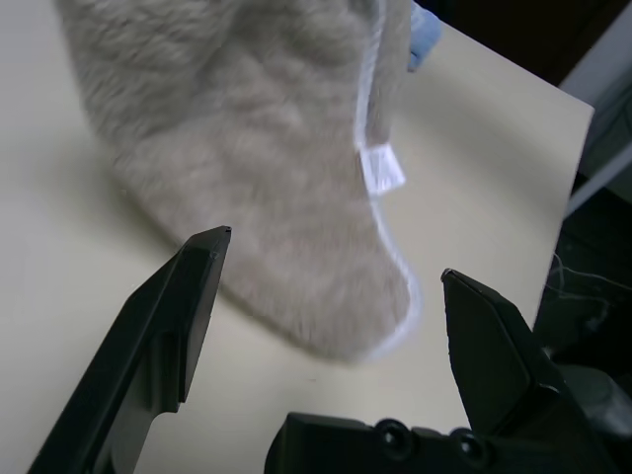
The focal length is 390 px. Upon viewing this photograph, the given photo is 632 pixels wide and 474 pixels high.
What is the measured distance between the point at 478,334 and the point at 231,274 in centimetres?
15.4

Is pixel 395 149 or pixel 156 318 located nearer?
pixel 156 318

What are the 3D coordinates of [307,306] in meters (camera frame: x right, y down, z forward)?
(-0.005, 0.040, 0.234)

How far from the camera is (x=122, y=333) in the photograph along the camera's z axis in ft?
0.244

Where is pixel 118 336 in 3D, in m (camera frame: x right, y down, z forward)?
(-0.037, 0.018, 0.074)

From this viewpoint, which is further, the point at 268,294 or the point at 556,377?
the point at 268,294

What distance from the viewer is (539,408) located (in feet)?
0.267

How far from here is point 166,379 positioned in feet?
0.274

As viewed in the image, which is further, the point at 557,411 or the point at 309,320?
the point at 309,320

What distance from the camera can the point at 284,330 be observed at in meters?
0.222

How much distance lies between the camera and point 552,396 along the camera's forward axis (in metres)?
0.079

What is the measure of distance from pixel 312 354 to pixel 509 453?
165 mm

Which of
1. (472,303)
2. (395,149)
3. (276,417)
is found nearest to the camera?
(472,303)

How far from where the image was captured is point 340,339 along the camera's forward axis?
0.748 feet

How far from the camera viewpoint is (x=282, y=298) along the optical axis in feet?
0.757

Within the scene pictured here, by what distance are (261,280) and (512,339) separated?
6.38 inches

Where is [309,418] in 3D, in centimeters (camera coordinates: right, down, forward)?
(-0.1, 2.8, 6.2)

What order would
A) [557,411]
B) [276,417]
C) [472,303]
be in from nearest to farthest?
1. [557,411]
2. [472,303]
3. [276,417]

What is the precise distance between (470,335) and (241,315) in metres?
0.148

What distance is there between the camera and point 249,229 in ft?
0.804

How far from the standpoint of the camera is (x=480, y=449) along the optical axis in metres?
0.060

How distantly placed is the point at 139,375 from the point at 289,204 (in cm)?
19.9
